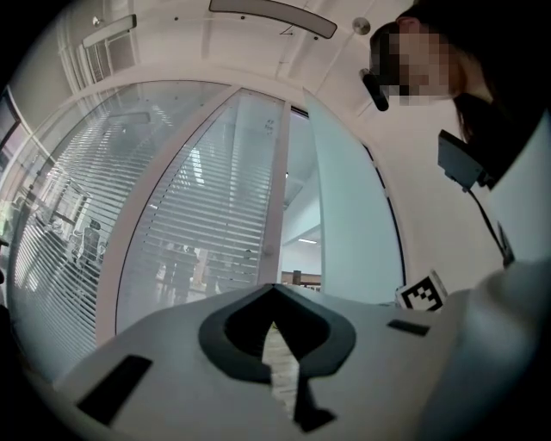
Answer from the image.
Measured from the camera, the closer of the spot at 250,178 and the spot at 237,235 is the spot at 237,235.
Measured from the camera, the closer of the spot at 385,162 and the spot at 226,245 is the spot at 226,245.
In this image, the depth of the spot at 225,271 is roughly 338 millimetres.
The spot at 263,264 is at a depth of 369 millimetres.
The spot at 229,248 sits 363 millimetres from the camera.
A string stretched from the spot at 225,271 to the spot at 226,245 would measure 77 millimetres.
